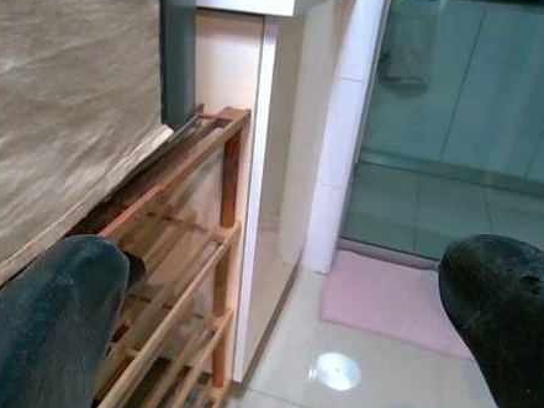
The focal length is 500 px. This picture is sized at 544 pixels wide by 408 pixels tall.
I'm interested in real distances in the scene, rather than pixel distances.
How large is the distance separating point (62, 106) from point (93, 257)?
10.31 inches

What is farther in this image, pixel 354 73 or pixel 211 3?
pixel 354 73

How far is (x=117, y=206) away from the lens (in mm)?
414

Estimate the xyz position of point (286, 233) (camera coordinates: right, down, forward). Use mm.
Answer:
(29, 59, 981)

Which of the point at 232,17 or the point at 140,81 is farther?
the point at 232,17

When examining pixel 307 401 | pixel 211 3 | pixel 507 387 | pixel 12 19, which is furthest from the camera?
pixel 307 401

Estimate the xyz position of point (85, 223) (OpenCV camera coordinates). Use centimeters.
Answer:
(-14.7, 1.6, 38.0)

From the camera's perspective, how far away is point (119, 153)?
1.278 feet

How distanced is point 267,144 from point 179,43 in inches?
10.12

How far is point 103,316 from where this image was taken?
0.286 feet

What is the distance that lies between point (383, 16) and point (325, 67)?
7.92 inches

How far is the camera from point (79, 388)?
77mm

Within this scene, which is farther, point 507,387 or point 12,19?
point 12,19

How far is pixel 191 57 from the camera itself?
50.8 centimetres

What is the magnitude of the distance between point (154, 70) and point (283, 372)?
73.9 cm

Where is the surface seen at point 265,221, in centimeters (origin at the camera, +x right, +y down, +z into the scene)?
(-1.0, 2.9, 81.0)

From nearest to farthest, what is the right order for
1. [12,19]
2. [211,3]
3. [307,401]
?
[12,19]
[211,3]
[307,401]

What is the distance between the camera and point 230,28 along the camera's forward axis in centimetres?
62.5

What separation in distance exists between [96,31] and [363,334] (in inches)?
36.57

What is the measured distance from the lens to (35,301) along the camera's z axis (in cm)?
6.8

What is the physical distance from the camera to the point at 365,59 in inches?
40.49

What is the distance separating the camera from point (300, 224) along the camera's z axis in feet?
3.53

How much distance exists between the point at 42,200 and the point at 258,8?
0.39 meters
